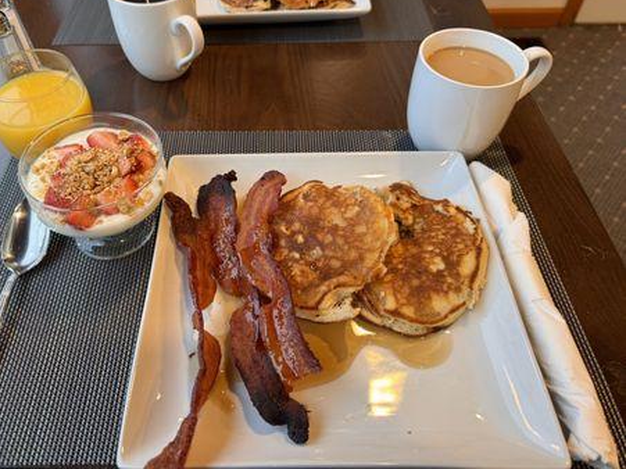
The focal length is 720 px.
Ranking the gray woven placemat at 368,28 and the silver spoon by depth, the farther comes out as the gray woven placemat.
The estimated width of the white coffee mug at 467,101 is 89mm.
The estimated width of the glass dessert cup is 99mm.
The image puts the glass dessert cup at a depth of 476mm.
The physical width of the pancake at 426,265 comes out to 91mm.
